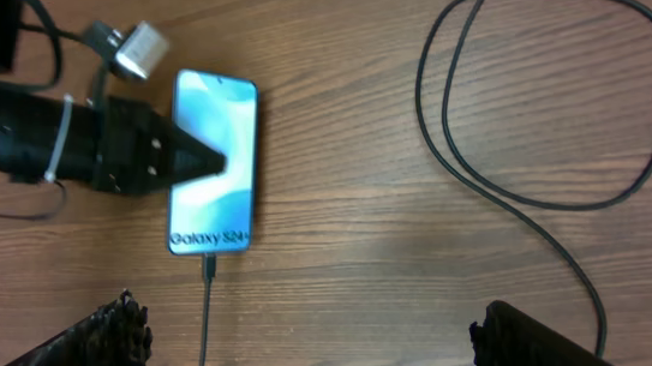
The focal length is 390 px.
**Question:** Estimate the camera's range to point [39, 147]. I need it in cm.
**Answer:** 24

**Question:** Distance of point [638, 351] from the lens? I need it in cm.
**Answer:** 32

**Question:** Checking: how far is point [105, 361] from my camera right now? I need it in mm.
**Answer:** 76

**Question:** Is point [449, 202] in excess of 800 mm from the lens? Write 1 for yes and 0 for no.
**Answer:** 0

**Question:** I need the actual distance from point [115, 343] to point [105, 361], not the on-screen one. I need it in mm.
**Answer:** 4

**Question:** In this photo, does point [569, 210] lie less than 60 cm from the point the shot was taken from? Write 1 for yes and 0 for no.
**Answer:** 1

